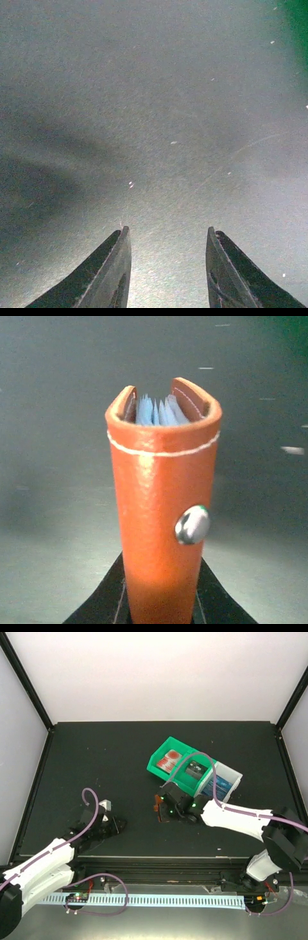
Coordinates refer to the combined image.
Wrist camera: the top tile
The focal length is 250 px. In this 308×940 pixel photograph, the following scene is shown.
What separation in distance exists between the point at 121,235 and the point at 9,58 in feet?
0.273

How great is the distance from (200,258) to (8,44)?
15.1 cm

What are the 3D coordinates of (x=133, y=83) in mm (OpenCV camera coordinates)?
(-11, -38, 135)

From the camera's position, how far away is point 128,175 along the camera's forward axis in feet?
0.433

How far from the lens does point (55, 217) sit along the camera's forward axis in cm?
11.2

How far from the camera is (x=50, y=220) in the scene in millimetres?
111

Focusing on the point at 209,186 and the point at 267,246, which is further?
the point at 267,246

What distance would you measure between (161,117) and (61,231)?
0.078 m

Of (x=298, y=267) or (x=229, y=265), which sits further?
(x=298, y=267)

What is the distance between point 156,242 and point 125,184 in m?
0.039

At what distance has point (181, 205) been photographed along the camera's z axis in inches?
5.94

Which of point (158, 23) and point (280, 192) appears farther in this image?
point (280, 192)

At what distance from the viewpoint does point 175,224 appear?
14.8 centimetres

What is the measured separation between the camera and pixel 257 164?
19.4cm

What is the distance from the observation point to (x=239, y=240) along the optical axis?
179 millimetres

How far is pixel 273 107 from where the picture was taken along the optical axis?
20.9 cm

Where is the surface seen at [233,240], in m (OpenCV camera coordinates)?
(0.057, 0.062, 0.176)
